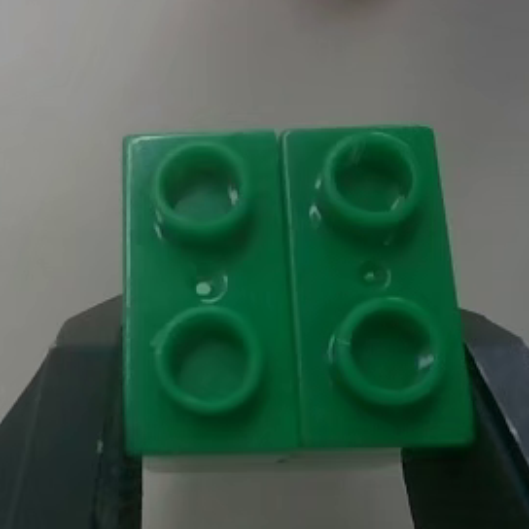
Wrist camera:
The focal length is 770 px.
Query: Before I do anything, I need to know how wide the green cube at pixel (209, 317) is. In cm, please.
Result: Roughly 1.6 cm.
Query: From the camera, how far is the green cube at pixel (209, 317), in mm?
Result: Roughly 74 mm.
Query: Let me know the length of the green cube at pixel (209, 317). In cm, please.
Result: Roughly 3.3 cm.
